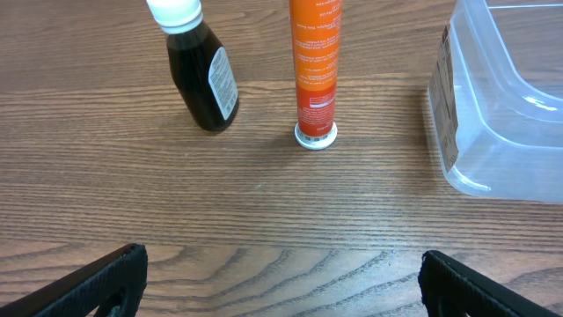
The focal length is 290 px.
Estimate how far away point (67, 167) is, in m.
0.245
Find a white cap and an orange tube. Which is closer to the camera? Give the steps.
White cap: at (177, 13), depth ≈ 16.8 cm
Orange tube: at (315, 13), depth ≈ 13.7 cm
Comparison: 13.7 < 16.8
Closer: orange tube
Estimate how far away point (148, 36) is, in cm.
34.1
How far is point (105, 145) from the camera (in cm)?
25.5
